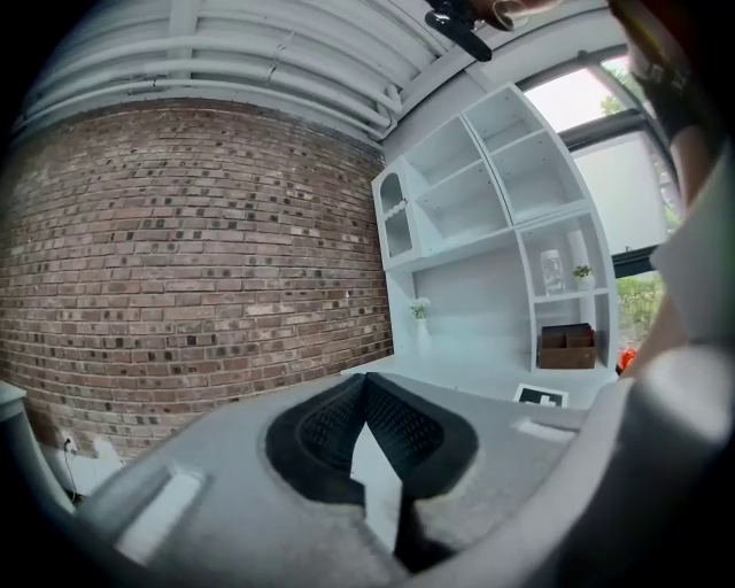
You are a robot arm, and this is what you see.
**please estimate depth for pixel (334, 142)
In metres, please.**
1.090 m from the camera.

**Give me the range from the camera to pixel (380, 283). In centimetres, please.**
It's about 117.2 cm away.

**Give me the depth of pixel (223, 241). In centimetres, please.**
Approximately 64.4 cm.

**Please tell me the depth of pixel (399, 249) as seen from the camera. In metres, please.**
The depth is 0.949 m.

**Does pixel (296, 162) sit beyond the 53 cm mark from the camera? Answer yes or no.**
yes

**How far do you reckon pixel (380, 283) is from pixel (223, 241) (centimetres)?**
My estimate is 93.2 cm.

